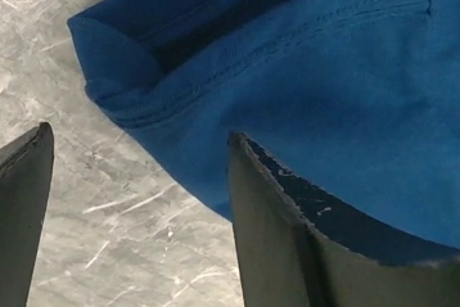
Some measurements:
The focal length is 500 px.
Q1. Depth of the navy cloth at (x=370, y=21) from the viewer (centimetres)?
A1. In this image, the depth of the navy cloth is roughly 16.9 cm.

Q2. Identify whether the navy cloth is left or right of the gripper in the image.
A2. To bring the tool in line with the navy cloth, nudge it right.

